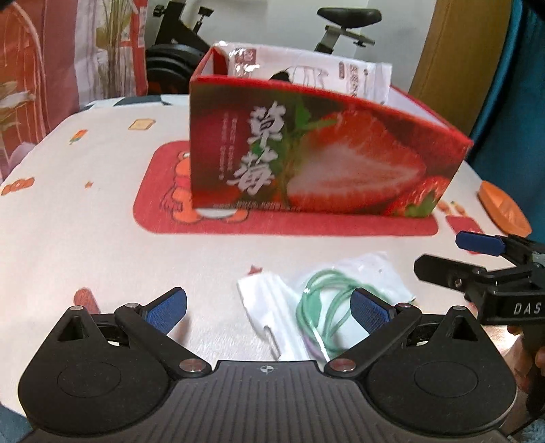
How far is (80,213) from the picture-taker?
0.209 metres

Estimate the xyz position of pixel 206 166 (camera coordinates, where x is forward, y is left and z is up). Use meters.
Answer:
(0.206, 0.052, 0.053)

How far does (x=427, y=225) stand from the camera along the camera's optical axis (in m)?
0.288

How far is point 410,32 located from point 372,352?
1006mm

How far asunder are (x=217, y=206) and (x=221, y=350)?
135 mm

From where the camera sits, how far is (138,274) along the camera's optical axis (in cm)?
18.1

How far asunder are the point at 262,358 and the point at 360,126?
19.4cm

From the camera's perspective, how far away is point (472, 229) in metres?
0.309

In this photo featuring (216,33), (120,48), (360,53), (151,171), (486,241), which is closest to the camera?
(486,241)

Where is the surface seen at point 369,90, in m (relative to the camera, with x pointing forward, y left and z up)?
(0.345, -0.163, 0.224)

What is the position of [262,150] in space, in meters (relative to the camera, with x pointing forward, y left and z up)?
(0.202, 0.004, 0.064)

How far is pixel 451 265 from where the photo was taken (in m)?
0.134

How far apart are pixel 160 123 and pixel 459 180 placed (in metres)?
0.589

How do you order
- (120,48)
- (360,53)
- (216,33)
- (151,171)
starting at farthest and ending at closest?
(360,53) → (216,33) → (120,48) → (151,171)

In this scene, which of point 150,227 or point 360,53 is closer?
point 150,227

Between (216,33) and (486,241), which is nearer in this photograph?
(486,241)

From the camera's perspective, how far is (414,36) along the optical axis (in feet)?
1.853

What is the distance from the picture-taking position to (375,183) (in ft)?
0.791

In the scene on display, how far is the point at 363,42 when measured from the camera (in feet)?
2.405

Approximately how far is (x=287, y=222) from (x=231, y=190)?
62mm

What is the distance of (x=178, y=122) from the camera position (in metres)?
0.369

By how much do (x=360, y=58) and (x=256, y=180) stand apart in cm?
114.0

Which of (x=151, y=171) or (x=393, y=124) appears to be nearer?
(x=393, y=124)
